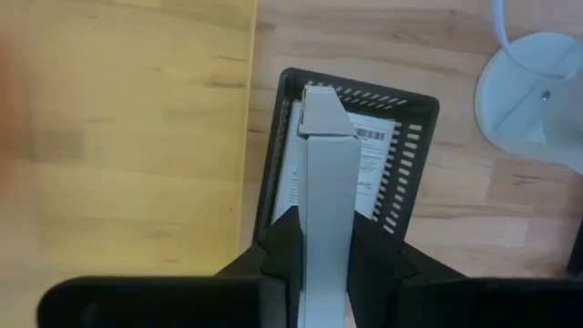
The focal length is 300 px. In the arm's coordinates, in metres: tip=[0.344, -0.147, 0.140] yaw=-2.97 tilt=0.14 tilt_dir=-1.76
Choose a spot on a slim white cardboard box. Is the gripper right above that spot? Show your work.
Slim white cardboard box: at (329, 163)
Where the gripper would land: (321, 215)
Error right in the image: about -0.003 m
Error up in the image: about 0.026 m
Image right, in the arm's axes = (cos(yaw), sin(yaw)) = (cos(-2.97), sin(-2.97)) = (-0.985, -0.171)
Image up, in the arm's axes = (-sin(yaw), cos(yaw)) = (0.171, -0.985)
Move = error right * image right + error up * image up = -0.003 * (-0.985, -0.171) + 0.026 * (0.171, -0.985) = (0.007, -0.025) m
Target = tip + move = (0.344, -0.147) + (0.007, -0.025) = (0.351, -0.172) m
Distance to move = sqrt(0.007^2 + (-0.025)^2) = 0.026 m
Lined up (within 0.02 m)? 0.026 >= 0.02, so no
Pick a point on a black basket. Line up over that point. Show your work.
Black basket: at (369, 99)
Where the gripper would land: (321, 215)
Error right in the image: about 0.054 m
Error up in the image: about 0.041 m
Image right, in the arm's axes = (cos(yaw), sin(yaw)) = (cos(-2.97), sin(-2.97)) = (-0.985, -0.171)
Image up, in the arm's axes = (-sin(yaw), cos(yaw)) = (0.171, -0.985)
Move = error right * image right + error up * image up = 0.054 * (-0.985, -0.171) + 0.041 * (0.171, -0.985) = (-0.046, -0.050) m
Target = tip + move = (0.344, -0.147) + (-0.046, -0.050) = (0.298, -0.197) m
Distance to move = sqrt((-0.046)^2 + (-0.050)^2) = 0.068 m
Lined up to begin with (within 0.02 m)? 0.068 >= 0.02, so no
